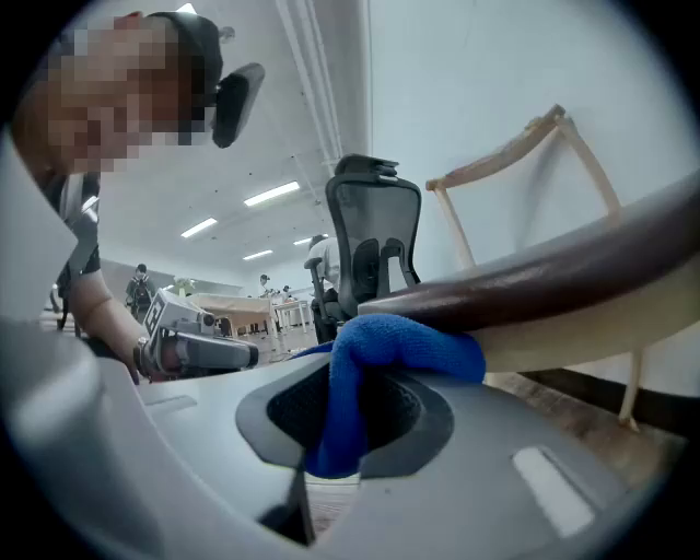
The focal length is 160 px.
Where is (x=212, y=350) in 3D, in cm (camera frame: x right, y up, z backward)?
(-14.1, -7.5, -13.2)

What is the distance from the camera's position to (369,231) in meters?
0.733

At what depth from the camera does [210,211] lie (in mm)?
3395

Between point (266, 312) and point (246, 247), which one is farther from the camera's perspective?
point (246, 247)

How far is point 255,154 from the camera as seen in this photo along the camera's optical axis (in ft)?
8.415

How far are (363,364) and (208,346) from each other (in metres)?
0.163

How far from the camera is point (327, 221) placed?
523.1 cm

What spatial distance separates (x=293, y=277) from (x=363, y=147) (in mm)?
4398

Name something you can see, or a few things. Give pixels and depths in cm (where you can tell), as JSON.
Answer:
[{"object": "cloth", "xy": [376, 360], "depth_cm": 7.8}, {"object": "pale chair leg", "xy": [634, 376]}]

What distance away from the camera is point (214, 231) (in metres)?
4.077

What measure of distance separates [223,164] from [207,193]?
0.929 metres

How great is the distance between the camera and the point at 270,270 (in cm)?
555.6

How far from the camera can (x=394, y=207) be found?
2.445 feet

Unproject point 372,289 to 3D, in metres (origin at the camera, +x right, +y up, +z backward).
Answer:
(0.099, -0.055, -0.739)

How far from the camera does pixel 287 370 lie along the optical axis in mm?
71

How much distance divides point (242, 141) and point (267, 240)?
3.555 metres

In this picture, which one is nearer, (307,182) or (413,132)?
(413,132)

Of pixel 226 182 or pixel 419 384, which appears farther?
pixel 226 182
